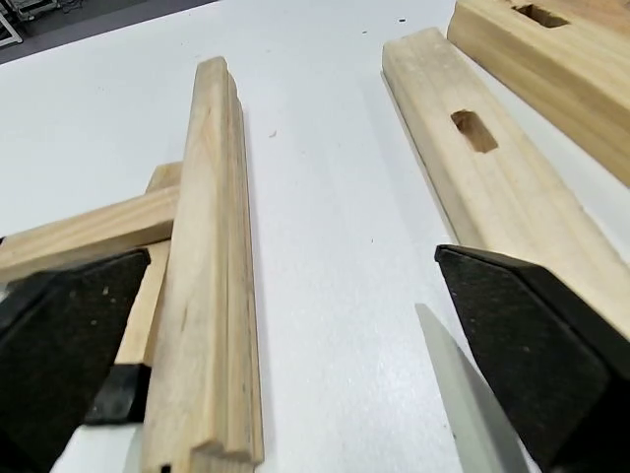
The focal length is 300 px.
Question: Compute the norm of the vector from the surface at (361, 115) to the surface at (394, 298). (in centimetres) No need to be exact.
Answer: 13 cm

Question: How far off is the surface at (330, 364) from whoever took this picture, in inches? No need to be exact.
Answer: 4 in

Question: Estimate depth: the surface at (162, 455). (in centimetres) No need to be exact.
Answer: 7 cm

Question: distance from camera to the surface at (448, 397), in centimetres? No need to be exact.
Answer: 10 cm

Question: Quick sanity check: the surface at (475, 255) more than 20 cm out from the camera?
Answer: no

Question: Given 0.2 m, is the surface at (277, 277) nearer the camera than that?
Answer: yes

